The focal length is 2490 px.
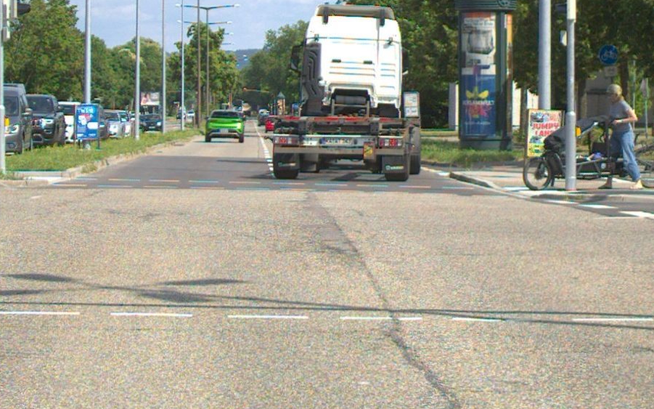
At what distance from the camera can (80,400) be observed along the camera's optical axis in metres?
11.3

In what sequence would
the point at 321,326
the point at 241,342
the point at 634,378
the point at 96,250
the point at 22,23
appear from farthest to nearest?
the point at 22,23 → the point at 96,250 → the point at 321,326 → the point at 241,342 → the point at 634,378

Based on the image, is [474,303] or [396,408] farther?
[474,303]

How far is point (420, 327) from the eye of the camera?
48.6 ft

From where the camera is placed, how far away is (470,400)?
11561 millimetres

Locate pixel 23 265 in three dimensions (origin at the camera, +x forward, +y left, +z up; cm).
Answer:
(1863, 228, -46)

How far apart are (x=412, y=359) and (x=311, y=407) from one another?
201 centimetres

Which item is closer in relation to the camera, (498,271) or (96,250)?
(498,271)

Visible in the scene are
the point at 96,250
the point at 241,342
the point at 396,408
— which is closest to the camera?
the point at 396,408

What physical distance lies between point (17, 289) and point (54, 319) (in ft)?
6.70

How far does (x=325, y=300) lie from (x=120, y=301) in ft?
4.62

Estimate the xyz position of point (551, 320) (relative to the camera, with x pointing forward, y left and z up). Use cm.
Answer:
(1535, -137, -70)

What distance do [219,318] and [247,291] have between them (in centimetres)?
194

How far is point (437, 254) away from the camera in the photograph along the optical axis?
2009 centimetres

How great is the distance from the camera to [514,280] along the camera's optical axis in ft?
59.6

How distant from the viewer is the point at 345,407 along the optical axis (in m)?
11.3

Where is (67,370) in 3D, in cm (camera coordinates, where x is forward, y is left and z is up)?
(1245, 130, -83)

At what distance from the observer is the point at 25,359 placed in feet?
42.2

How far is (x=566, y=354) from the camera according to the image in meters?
13.7

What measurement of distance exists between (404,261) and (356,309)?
357cm

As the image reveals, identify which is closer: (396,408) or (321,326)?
(396,408)

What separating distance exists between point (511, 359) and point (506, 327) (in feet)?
5.43

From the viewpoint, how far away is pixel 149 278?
17.6m
